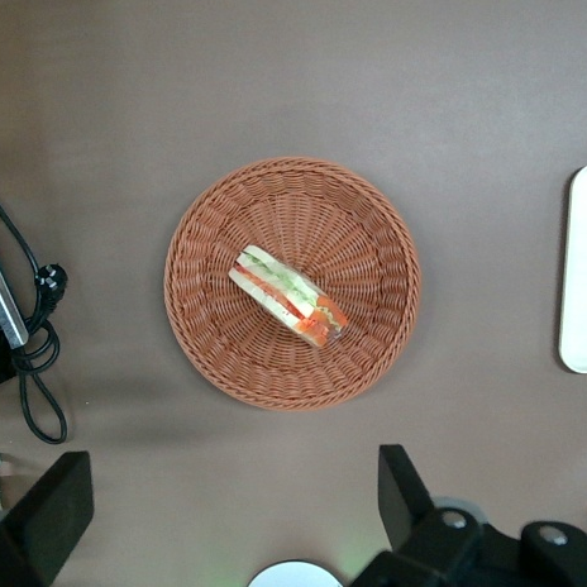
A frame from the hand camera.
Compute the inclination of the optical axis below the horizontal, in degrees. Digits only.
82
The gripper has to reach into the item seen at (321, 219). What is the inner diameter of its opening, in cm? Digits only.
27.3
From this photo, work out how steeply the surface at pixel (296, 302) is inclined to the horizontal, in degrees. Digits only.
47
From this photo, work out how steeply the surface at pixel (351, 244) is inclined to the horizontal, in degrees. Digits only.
1
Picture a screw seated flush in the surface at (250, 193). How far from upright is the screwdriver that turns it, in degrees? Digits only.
54
